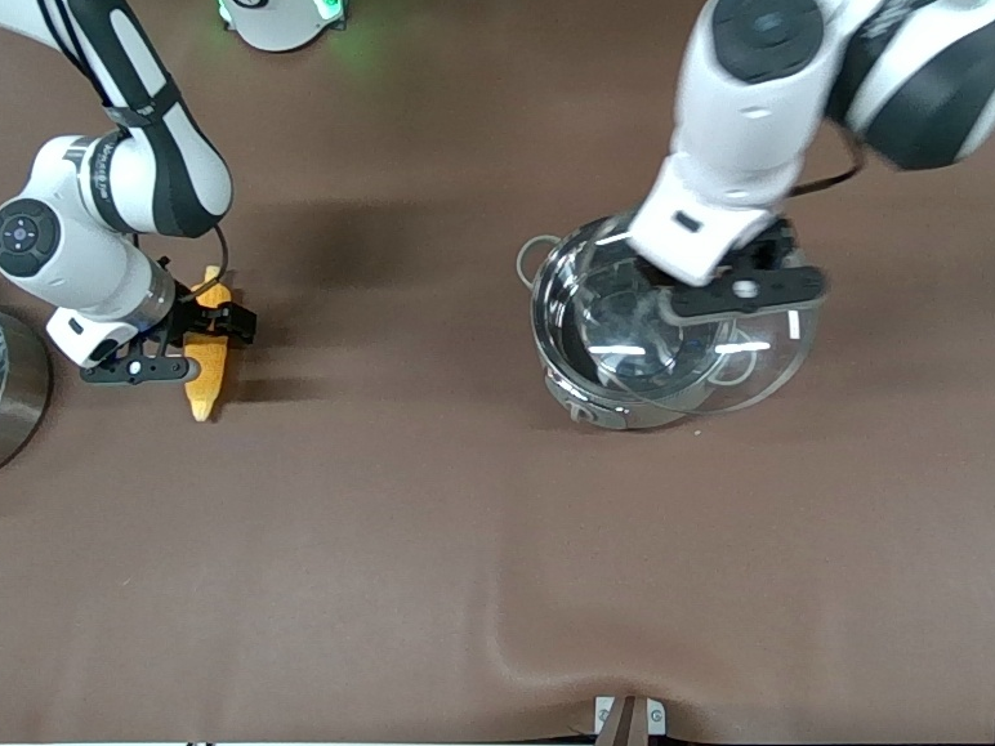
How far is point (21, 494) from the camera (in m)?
1.056
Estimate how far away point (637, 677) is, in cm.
94.7
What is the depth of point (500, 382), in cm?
109.5
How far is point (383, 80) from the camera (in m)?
1.252
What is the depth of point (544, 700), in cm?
94.9
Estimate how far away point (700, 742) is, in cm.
92.8
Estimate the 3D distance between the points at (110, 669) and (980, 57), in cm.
109.3
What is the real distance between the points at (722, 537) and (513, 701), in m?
0.300
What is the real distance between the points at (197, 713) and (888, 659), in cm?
78.8
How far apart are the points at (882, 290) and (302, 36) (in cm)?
92.4
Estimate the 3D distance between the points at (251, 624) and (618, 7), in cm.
97.4
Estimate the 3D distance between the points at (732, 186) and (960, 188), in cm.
74.9
